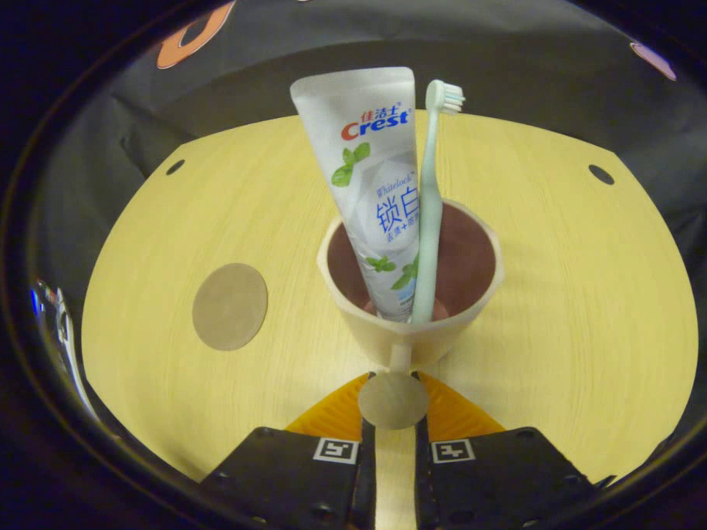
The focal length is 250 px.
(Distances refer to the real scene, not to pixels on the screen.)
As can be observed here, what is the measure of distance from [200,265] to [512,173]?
0.385 m

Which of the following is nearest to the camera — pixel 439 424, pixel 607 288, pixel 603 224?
pixel 439 424

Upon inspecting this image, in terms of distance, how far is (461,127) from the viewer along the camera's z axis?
0.993 ft

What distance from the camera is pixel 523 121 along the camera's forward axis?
11.76 inches

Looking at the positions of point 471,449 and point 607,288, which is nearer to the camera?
point 471,449

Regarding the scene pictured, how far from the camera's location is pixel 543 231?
0.191m

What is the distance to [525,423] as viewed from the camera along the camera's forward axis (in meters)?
0.115

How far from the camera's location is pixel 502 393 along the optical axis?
0.134 m

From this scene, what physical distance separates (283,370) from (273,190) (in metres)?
0.220

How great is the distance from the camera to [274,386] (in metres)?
0.166

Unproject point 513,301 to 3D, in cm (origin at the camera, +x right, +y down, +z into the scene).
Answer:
(12.7, 3.3, 16.6)

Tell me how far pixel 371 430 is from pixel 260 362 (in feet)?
0.424

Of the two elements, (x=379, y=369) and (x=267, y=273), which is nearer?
(x=379, y=369)

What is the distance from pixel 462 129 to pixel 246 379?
0.443 metres

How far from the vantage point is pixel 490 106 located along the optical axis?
11.74 inches

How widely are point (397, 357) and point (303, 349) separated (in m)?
0.113

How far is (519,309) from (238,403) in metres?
0.250

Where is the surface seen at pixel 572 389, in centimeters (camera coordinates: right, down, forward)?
(17.1, 11.8, 11.5)

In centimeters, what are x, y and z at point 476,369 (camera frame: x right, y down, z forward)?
(8.6, 8.7, 14.8)

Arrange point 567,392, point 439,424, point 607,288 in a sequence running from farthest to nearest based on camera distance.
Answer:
1. point 607,288
2. point 567,392
3. point 439,424

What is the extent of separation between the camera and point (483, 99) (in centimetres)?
28.7

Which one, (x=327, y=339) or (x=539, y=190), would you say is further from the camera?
(x=539, y=190)

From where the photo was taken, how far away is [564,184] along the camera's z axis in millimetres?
216
